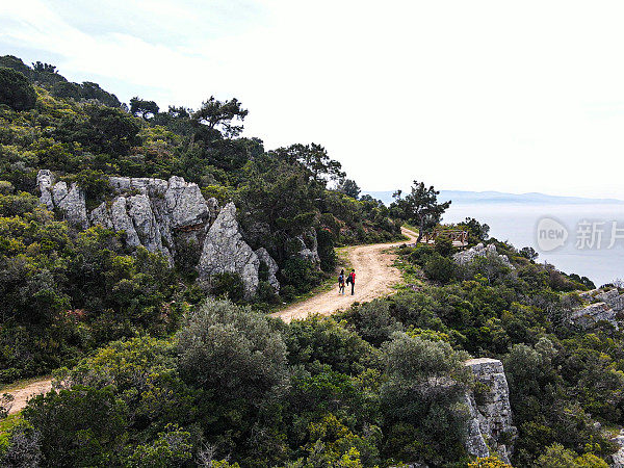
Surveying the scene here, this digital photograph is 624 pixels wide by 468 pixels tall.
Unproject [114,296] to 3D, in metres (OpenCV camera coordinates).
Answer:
(-9.56, 3.10, 18.01)

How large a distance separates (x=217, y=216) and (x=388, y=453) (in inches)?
713

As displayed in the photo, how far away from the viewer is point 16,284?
16012 millimetres

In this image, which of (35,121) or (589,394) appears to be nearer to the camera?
(589,394)

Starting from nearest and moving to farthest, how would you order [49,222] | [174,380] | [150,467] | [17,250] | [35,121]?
1. [150,467]
2. [174,380]
3. [17,250]
4. [49,222]
5. [35,121]

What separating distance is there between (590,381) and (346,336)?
14914 millimetres

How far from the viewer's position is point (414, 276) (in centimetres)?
2788

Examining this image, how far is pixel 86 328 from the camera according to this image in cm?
1634

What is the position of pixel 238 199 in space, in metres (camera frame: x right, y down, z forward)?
(-5.31, -2.61, 26.21)

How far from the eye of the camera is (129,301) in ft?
58.9

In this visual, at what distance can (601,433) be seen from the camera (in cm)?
1478

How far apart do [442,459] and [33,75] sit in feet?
282

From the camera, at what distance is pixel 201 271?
22530 millimetres

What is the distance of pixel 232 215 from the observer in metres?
24.4

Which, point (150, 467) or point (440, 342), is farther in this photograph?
point (440, 342)

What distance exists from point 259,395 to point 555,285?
34.1 m

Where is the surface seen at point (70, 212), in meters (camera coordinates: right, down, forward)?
(-14.08, -1.26, 21.90)

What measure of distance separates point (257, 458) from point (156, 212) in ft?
59.6

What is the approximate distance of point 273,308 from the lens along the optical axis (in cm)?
2182

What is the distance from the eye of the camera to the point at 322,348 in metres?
16.0

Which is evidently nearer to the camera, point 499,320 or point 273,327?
point 273,327

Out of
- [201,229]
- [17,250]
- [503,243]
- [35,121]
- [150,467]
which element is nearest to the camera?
[150,467]

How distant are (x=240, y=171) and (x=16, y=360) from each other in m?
28.1
